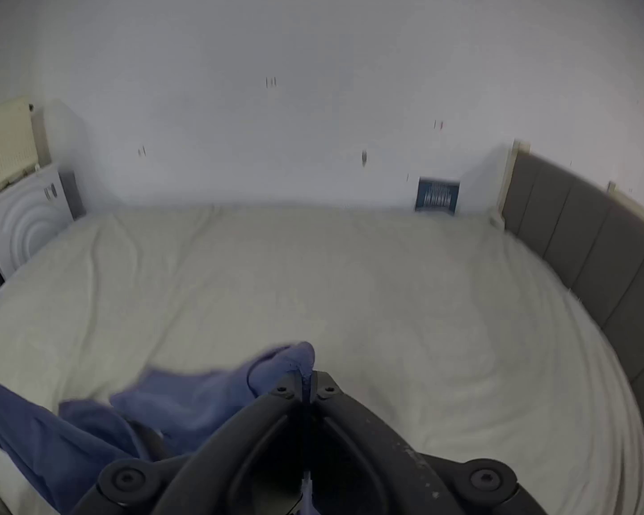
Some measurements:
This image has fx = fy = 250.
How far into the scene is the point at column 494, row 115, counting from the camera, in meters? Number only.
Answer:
0.730
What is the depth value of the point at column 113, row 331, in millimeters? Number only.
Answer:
389
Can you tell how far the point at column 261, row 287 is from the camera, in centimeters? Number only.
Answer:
52.9
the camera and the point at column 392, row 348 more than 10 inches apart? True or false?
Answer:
true
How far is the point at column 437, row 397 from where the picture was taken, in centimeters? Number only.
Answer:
32.0
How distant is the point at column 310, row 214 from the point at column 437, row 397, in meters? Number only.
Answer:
0.680
